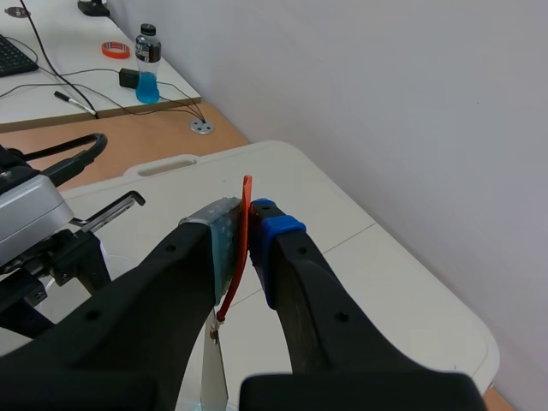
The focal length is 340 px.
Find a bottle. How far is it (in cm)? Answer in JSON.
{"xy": [147, 44], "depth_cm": 88.7}
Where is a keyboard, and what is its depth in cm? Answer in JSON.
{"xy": [14, 60], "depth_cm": 95.0}
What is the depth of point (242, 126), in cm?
102.0
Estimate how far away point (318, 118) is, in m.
0.796
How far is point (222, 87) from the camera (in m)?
1.033
